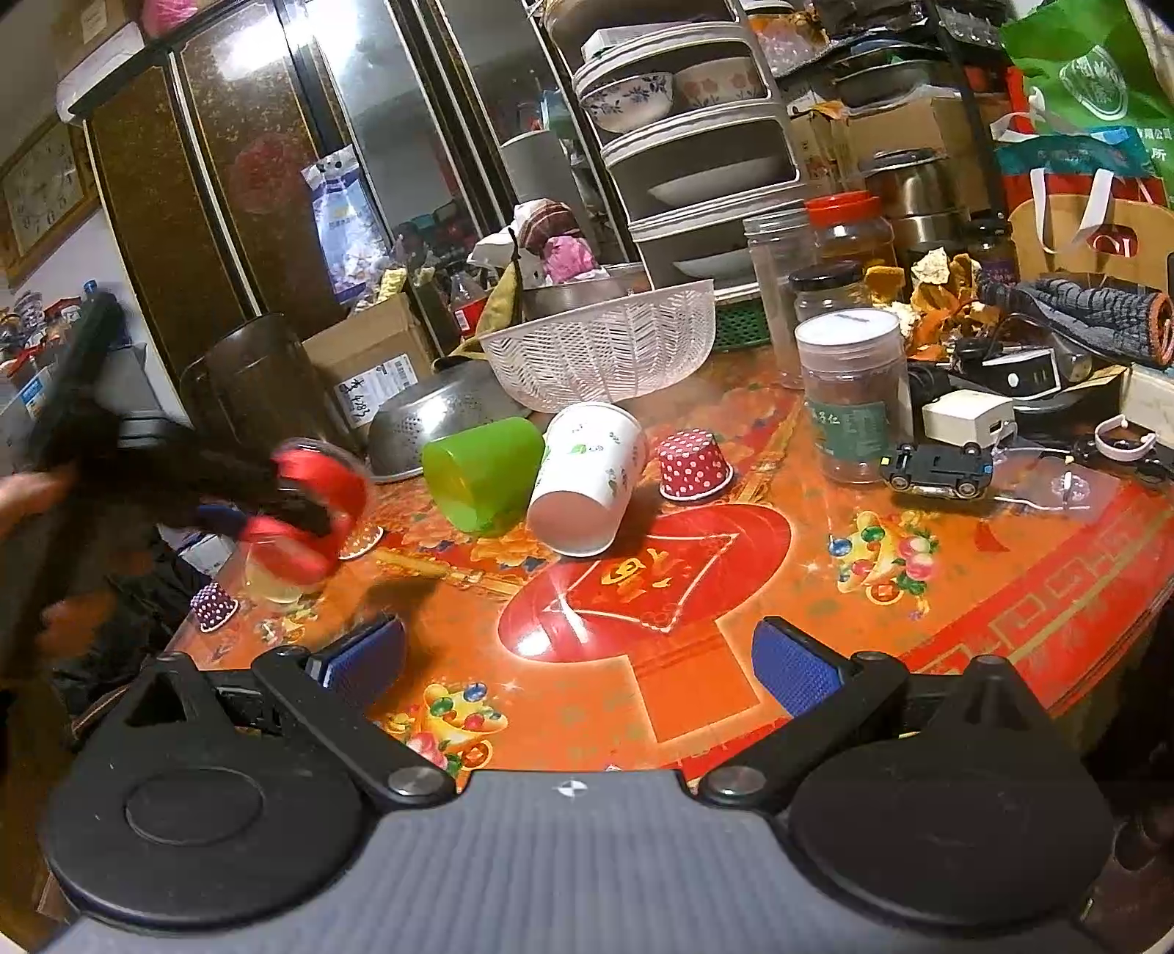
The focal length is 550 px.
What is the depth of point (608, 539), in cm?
30.7
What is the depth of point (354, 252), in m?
1.054
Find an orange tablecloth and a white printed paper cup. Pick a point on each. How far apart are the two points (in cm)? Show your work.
Orange tablecloth: pixel (661, 705), depth: about 21.1 cm
White printed paper cup: pixel (588, 478), depth: about 30.0 cm
Gap in the image plane: about 10.0 cm
Depth gap = 30.0 - 21.1 = 8.9 cm
Total distance = sqrt(gap in the image plane^2 + depth gap^2) = sqrt(10.0^2 + 8.9^2) = 13.4 cm
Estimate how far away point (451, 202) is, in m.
1.122
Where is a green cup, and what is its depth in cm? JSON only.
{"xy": [485, 470], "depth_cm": 37.9}
